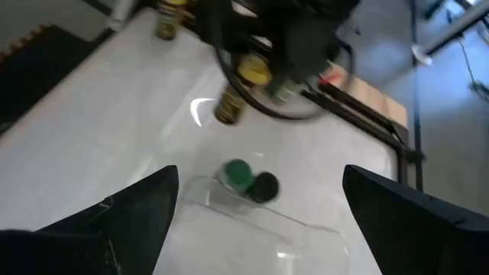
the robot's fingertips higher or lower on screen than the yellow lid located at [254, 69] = lower
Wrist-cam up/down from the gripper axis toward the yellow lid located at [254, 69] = up
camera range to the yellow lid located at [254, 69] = 32cm
